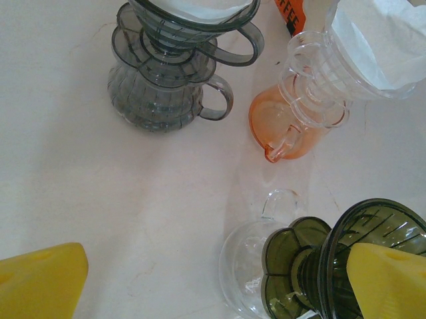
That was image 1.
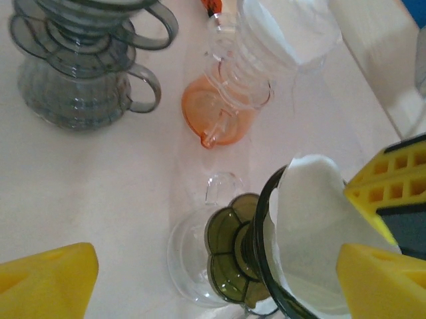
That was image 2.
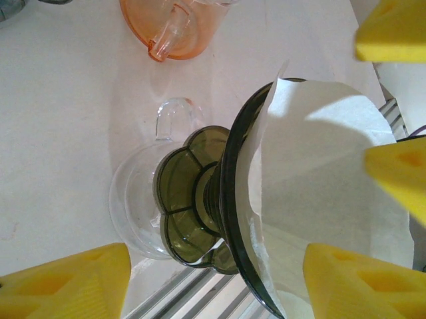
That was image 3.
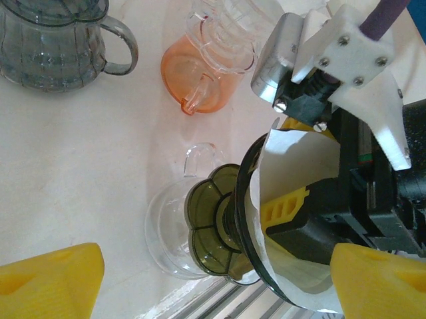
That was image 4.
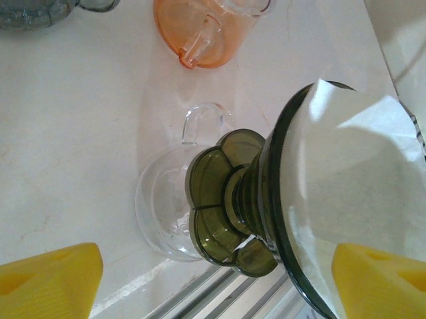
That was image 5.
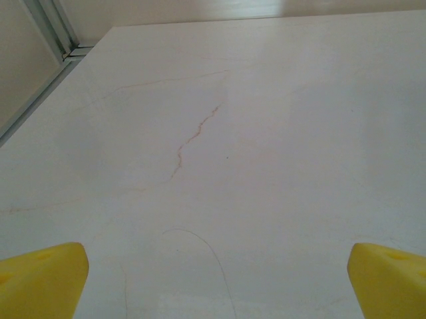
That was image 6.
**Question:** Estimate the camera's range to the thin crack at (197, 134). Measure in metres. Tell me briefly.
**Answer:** Looks like 0.238 m.

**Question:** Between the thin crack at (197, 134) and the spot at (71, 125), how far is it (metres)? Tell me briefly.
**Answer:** That's roughly 0.135 m.

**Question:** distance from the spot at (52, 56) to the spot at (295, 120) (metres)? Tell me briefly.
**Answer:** Approximately 0.419 m.

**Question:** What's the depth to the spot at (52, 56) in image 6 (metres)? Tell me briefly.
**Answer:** I'd estimate 0.434 m.

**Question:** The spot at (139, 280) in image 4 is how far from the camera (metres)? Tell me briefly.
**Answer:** Around 0.254 m.

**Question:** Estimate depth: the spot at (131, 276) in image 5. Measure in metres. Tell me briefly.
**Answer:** Estimated at 0.219 m.

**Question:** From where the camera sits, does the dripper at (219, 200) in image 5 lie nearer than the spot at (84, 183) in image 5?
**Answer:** Yes.

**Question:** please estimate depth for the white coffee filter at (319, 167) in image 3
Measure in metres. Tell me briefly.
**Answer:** The depth is 0.117 m.

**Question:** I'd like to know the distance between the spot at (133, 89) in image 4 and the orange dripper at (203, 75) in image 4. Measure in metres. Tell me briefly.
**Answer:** 0.089 m or so.

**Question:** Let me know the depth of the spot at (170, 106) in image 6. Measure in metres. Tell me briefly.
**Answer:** It's 0.271 m away.

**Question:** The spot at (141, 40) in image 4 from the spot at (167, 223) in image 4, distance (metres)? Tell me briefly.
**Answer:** Looks like 0.234 m.

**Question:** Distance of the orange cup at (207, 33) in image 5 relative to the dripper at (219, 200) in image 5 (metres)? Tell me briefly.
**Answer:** I get 0.142 m.

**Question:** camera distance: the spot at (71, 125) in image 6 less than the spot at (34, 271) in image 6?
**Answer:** No.

